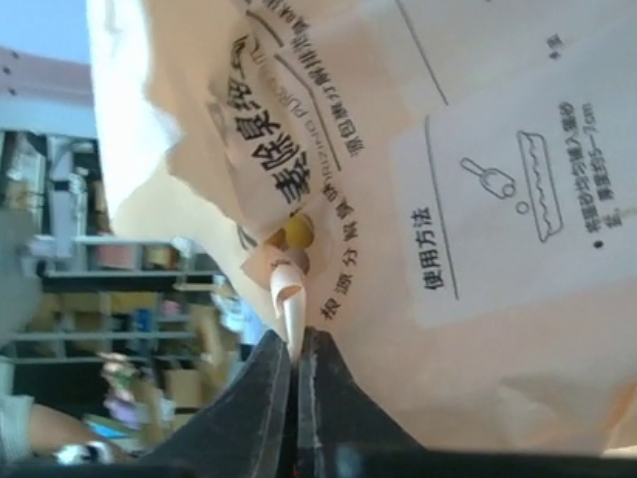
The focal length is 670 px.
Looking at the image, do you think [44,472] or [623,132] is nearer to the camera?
[44,472]

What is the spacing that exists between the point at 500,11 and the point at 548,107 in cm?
2.7

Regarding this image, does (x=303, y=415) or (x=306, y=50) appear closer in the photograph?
(x=303, y=415)

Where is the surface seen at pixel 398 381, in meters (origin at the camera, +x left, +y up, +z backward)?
(-0.016, -0.030, -0.139)

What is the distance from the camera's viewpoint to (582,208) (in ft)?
0.475

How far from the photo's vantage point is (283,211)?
145 millimetres

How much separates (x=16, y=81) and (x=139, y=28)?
1.501 ft

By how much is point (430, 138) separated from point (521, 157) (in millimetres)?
21

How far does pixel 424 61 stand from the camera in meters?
0.160

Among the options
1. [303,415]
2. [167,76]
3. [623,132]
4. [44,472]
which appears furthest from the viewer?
[623,132]

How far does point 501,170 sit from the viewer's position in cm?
15.0

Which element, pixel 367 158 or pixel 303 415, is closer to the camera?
pixel 303 415

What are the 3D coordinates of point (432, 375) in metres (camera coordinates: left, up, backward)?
(-0.024, -0.029, -0.139)

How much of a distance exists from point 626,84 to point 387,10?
2.24 inches

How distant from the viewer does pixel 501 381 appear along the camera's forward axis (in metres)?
0.138

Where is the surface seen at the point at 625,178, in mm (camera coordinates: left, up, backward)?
(-65, 13, -145)

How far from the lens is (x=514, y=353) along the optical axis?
138 mm

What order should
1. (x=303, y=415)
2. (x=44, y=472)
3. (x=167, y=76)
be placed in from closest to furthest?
1. (x=44, y=472)
2. (x=303, y=415)
3. (x=167, y=76)

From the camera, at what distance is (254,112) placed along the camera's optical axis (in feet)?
0.494

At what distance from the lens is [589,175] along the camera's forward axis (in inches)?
5.76

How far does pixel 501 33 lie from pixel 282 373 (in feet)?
0.322

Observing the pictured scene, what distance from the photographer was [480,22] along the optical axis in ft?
0.526

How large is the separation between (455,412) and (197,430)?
0.221ft
